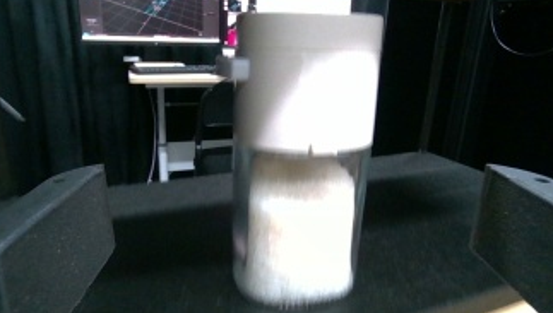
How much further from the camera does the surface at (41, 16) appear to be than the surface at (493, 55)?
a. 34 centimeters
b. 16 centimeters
a. 34 centimeters
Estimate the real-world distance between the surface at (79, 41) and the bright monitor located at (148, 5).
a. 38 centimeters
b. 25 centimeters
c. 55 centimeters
a. 38 centimeters
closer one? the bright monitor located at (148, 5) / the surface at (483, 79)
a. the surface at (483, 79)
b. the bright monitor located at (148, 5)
a. the surface at (483, 79)
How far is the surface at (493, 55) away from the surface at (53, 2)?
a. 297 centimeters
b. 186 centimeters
b. 186 centimeters
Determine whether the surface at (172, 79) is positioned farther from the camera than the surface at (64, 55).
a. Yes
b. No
b. No
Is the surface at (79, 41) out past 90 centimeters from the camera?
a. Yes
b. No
a. Yes
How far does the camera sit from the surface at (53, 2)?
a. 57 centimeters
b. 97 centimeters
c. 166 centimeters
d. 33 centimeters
c. 166 centimeters
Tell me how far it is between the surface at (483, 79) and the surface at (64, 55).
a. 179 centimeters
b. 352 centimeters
a. 179 centimeters
